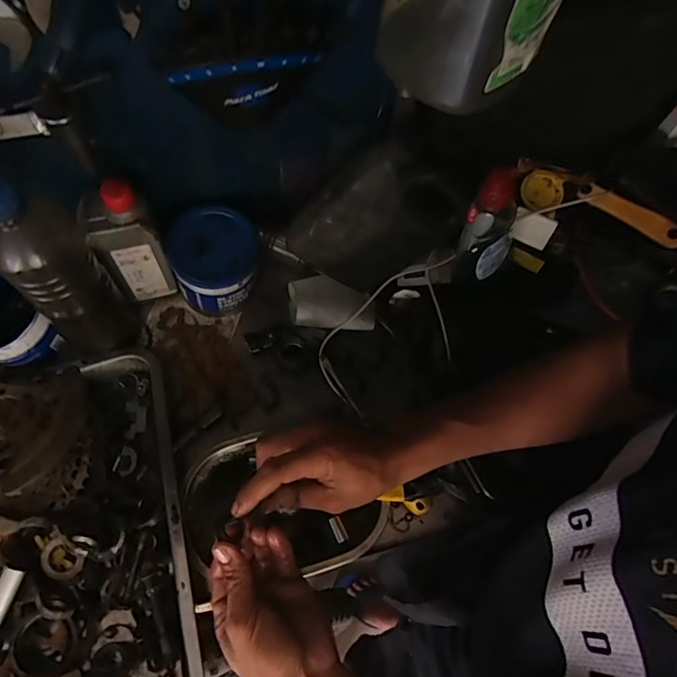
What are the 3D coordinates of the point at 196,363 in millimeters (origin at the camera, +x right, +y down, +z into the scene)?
(-175, 31, 590)

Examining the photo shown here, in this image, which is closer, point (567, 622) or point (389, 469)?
point (567, 622)

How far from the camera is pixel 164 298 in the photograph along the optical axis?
62.4 cm

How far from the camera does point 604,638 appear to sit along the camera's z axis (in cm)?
28.2

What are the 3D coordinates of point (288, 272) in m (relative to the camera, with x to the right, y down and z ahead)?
(-0.067, -0.085, 0.645)

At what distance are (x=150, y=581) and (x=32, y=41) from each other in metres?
0.464

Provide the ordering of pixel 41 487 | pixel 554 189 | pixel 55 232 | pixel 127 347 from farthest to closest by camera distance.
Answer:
pixel 554 189, pixel 127 347, pixel 41 487, pixel 55 232

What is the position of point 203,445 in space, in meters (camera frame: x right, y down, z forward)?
(-0.157, 0.123, 0.548)

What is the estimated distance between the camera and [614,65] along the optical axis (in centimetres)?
53.9

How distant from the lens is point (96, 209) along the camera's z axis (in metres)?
0.483

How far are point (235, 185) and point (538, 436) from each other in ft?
1.372

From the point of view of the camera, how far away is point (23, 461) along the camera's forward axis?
448mm

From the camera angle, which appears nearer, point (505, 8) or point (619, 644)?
point (505, 8)

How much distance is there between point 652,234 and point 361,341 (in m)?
0.358

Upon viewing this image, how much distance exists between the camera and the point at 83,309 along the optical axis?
1.562ft

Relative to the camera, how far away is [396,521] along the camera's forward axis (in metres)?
0.533

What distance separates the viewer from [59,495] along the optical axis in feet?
1.598

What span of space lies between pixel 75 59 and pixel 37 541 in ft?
1.477

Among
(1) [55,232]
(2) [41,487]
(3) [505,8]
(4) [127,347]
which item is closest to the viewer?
(3) [505,8]

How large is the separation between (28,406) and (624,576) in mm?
535

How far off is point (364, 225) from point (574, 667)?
1.352 feet

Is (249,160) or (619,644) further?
(249,160)

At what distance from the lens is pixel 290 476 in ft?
1.231
